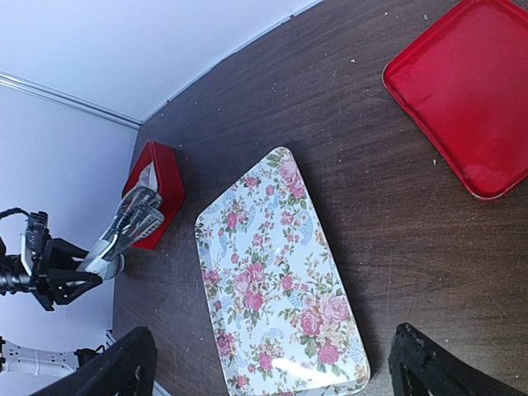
[request] To line the gripper up with the floral tray at x=286, y=334 along the image's horizontal axis, should it move left or right?
[a] left
[b] right
[reply] [b] right
[request] Is moving the gripper left a move toward the red lid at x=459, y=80?
[a] No
[b] Yes
[reply] [a] No
[request] Can you tell me whether moving the gripper 300 millimetres forward would bring its fingertips beyond the red lid?
[a] Yes
[b] No
[reply] [a] Yes
[request] To land on the red lid, should the floral tray at x=286, y=334 move up or down on screen?
[a] down
[b] up
[reply] [b] up
